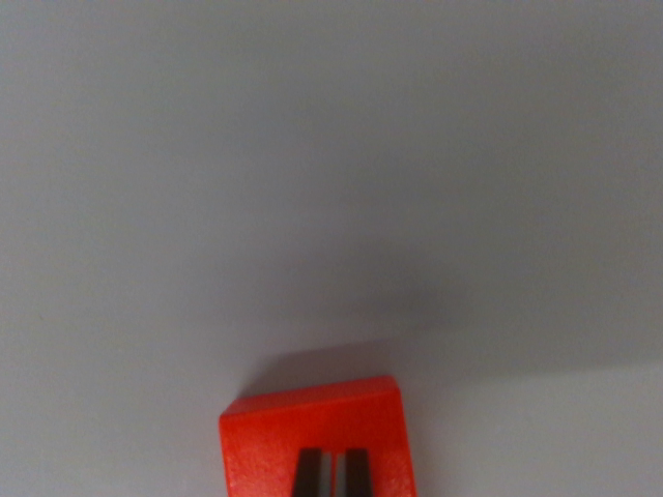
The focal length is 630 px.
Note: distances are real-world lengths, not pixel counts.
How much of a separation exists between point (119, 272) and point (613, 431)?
14.2 cm

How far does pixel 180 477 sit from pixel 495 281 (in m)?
0.101

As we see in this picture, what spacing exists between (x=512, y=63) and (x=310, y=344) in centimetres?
9.4

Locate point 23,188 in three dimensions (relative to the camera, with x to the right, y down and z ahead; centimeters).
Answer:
(-8.4, -1.8, 17.2)

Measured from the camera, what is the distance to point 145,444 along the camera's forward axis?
174mm

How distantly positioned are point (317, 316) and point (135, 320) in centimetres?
5.0

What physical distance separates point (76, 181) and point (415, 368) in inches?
4.15

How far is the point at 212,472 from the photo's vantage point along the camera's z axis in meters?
0.174

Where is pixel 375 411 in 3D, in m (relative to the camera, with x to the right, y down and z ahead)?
(0.010, 0.038, 0.155)

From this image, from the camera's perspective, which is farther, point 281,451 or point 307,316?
point 307,316

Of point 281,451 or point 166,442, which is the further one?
point 166,442

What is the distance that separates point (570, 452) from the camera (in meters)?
0.175

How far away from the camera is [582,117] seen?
0.571ft

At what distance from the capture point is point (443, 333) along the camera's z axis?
0.174m

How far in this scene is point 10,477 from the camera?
0.567 ft

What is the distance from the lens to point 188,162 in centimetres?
17.3

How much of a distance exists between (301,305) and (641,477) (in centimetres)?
10.4

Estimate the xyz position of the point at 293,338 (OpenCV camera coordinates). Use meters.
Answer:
(-0.012, 0.023, 0.174)

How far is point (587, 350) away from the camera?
17.5 centimetres

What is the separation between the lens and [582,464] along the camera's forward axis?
175 mm

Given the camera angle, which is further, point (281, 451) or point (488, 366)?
point (488, 366)
